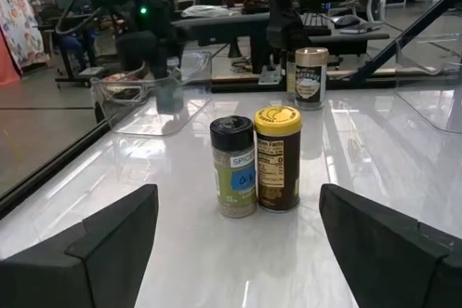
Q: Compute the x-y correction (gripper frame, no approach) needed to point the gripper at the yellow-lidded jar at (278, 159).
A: right by 5.6cm; down by 6.5cm
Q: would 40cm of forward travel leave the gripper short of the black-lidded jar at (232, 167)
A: no
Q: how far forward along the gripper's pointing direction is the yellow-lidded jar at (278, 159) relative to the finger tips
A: 18.8cm
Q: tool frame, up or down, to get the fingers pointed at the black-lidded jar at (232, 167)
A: down
